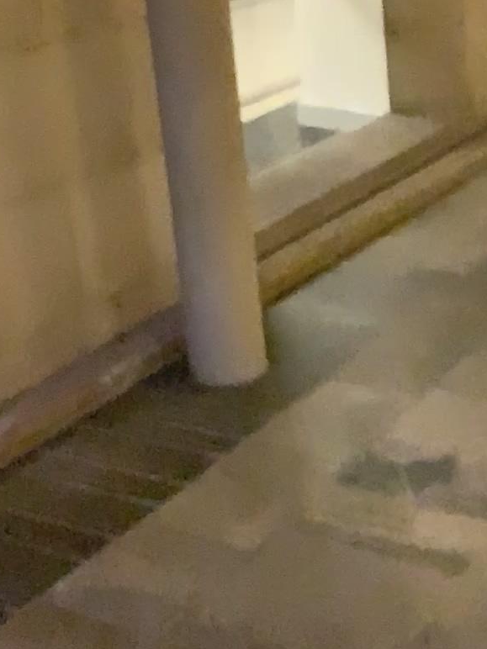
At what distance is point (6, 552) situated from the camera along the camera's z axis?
10.0 feet

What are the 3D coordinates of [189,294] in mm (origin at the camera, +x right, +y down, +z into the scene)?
(-144, -83, 3686)

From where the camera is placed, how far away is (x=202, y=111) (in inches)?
138

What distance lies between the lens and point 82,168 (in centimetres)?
401

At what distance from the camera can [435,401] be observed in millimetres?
3555

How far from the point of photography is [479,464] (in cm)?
321

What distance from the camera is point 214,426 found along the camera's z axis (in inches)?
140

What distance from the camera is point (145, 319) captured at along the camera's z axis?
164 inches

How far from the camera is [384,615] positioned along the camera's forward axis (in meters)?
2.67

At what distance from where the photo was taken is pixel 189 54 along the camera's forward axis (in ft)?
11.3
